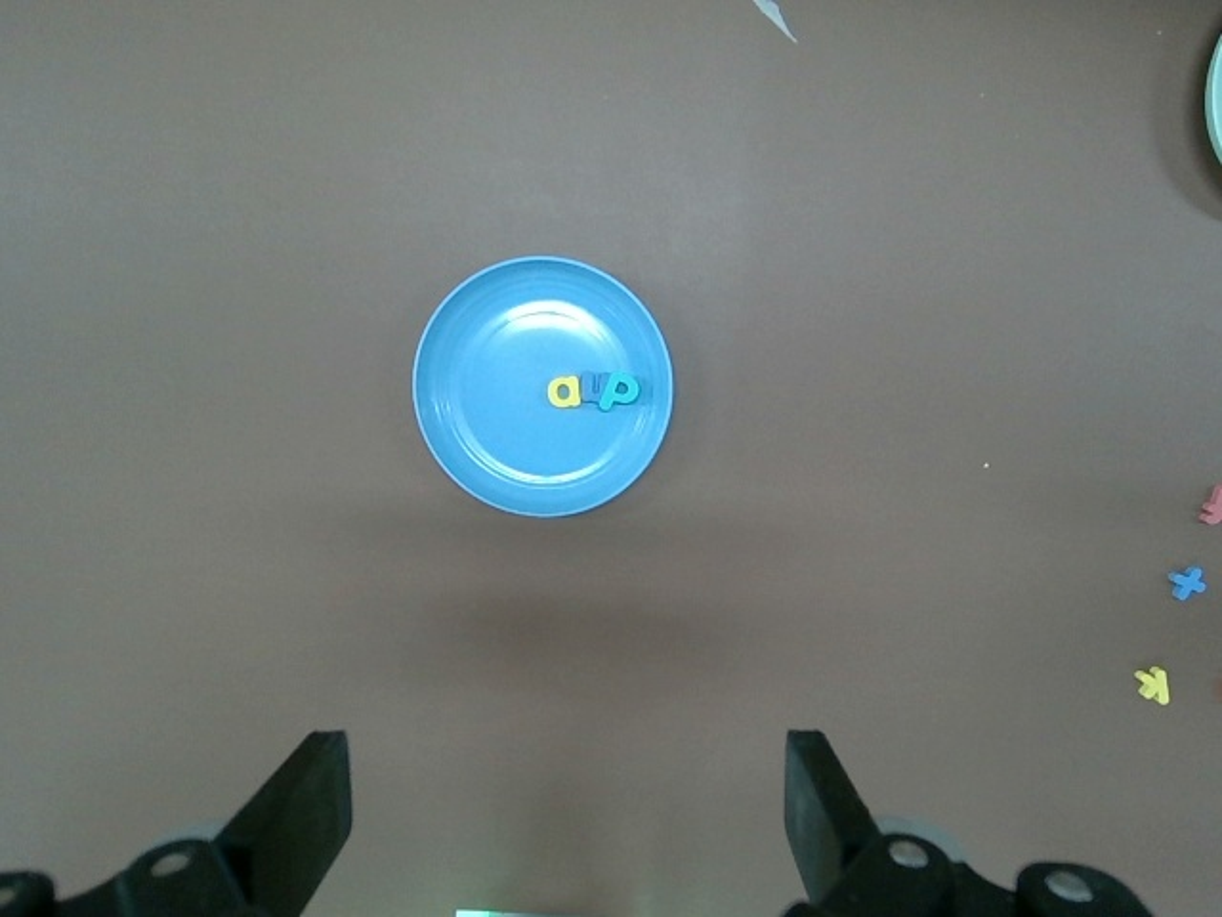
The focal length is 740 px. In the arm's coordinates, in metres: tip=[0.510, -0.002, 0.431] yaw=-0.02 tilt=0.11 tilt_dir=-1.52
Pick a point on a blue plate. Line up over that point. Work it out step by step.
Blue plate: at (545, 383)
Going straight down, the gripper lands at: (599, 438)
Error right in the image: about -0.042 m
Error up in the image: about 0.044 m
Image right, in the arm's axes = (cos(yaw), sin(yaw)) = (cos(-0.02), sin(-0.02)) = (1.000, -0.020)
Image up, in the arm's axes = (-sin(yaw), cos(yaw)) = (0.020, 1.000)
Move = error right * image right + error up * image up = -0.042 * (1.000, -0.020) + 0.044 * (0.020, 1.000) = (-0.041, 0.045) m
New position = tip + move = (0.510, -0.002) + (-0.041, 0.045) = (0.469, 0.043) m
Length of the move = sqrt((-0.041)^2 + 0.045^2) = 0.061 m
Already lined up (within 0.02 m)? 0.061 >= 0.02, so no
